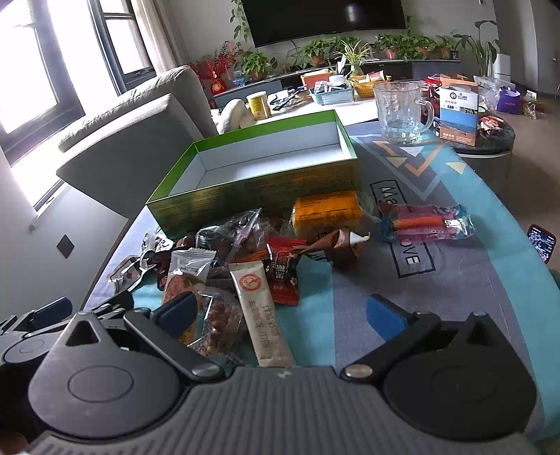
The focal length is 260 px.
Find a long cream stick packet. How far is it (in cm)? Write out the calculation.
Pixel: (261, 312)
Opposite edges: (245, 321), (275, 311)
Size in the image = sqrt((275 - 245)^2 + (321 - 311)^2) = 32 px
Actual size ≈ 2.5 cm
Distance from the camera = focal length * actual size / size in the image = 260 * 2.5 / 32 = 20.3 cm
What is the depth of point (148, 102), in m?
0.64
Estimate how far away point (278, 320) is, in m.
0.22
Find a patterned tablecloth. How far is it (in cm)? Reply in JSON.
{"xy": [455, 280], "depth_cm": 19.7}
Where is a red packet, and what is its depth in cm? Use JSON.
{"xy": [282, 271], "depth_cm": 23.6}
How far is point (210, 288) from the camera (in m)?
0.22
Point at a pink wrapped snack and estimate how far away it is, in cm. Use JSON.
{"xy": [425, 224], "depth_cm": 24.8}
